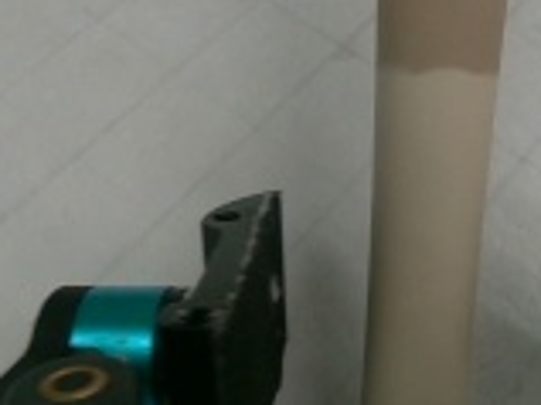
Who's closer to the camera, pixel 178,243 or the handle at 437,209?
handle at 437,209
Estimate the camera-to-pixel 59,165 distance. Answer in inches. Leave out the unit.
5.0
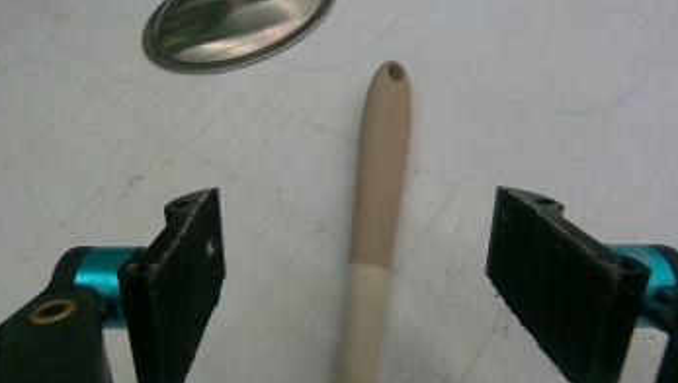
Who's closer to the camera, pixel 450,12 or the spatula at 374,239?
spatula at 374,239
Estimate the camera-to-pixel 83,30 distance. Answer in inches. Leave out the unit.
13.4
